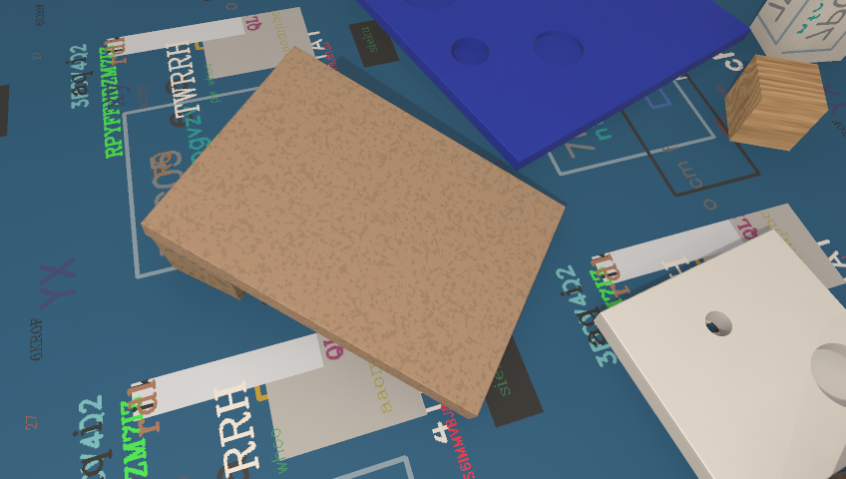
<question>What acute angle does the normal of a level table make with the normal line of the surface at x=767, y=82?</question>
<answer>roughly 0°</answer>
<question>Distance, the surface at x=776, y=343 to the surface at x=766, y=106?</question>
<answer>roughly 0.12m</answer>
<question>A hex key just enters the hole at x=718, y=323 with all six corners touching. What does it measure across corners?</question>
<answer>roughly 0.01m</answer>
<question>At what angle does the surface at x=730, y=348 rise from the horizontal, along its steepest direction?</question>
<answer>roughly 0°</answer>
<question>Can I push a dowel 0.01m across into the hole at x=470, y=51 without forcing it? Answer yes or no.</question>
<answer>yes</answer>
